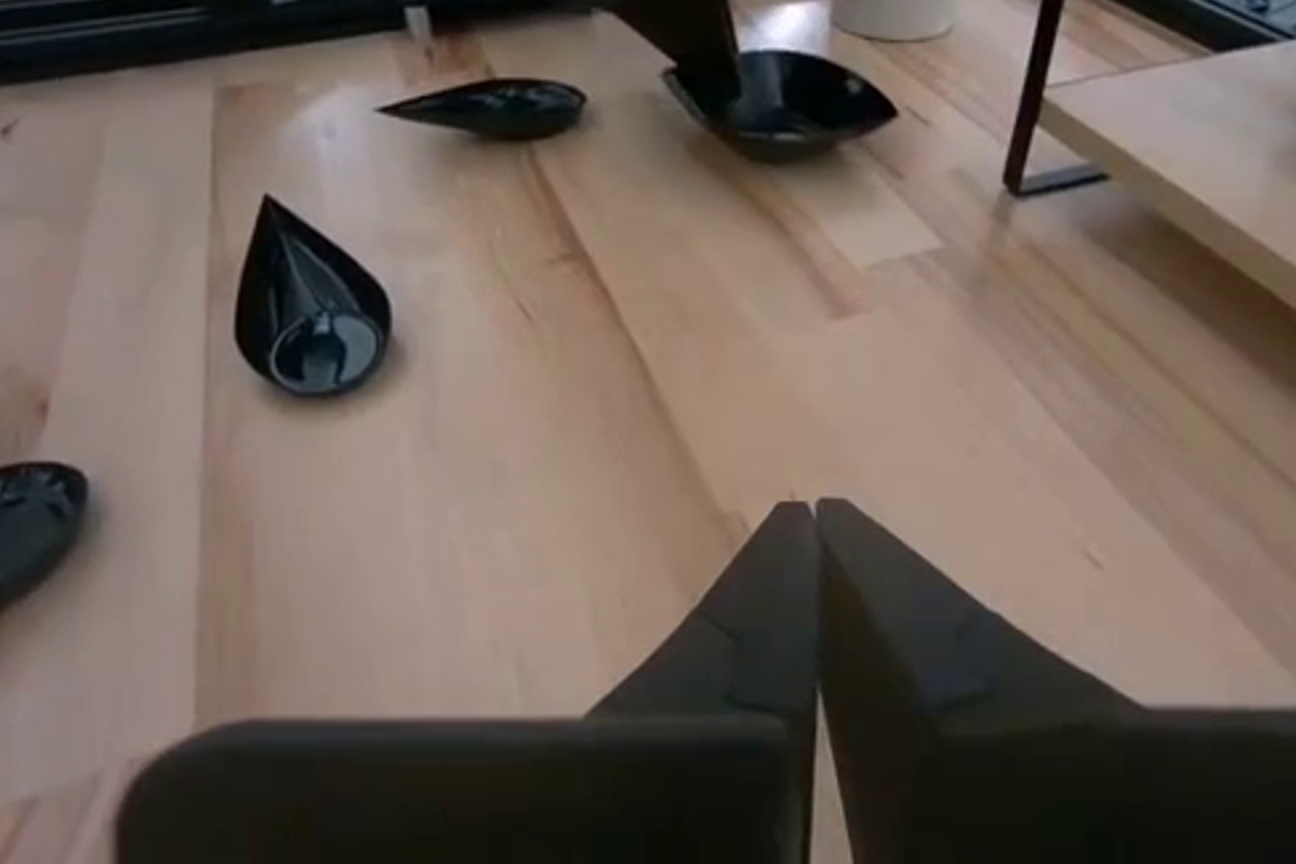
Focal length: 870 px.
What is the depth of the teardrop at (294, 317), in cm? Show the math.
Physical span ≈ 5.2 cm
Edge pixels: (253, 370), (345, 252)
Apparent span = √((345 - 253)² + (370 - 252)²) = 150 px
Depth = focal length · physical span / apparent span = 870 · 5.2 / 150 = 30.2 cm
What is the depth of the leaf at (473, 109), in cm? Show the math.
Physical span ≈ 9.2 cm
Edge pixels: (377, 109), (582, 109)
Apparent span = 582 - 377 = 205 px
Depth = focal length · physical span / apparent span = 870 · 9.2 / 205 = 39.0 cm
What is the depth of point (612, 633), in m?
0.220
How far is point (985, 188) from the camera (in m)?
0.384
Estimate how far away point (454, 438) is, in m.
0.268
